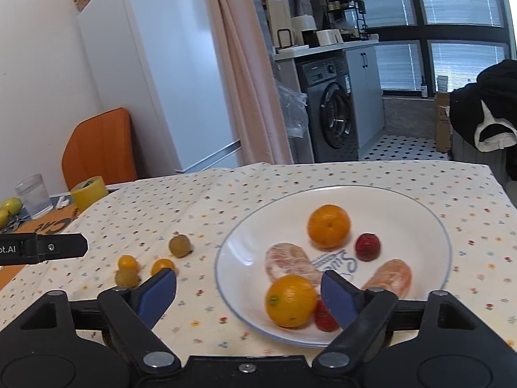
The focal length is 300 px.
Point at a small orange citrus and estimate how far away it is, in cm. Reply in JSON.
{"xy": [328, 224], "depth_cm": 27.0}
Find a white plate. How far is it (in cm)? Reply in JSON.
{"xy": [412, 235], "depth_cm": 24.5}
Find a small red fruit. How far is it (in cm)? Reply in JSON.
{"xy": [368, 244], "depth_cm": 25.2}
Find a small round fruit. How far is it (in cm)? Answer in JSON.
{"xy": [290, 298], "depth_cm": 20.1}
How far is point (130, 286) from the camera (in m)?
0.302
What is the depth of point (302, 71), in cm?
148.9
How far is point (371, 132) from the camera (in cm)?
227.8
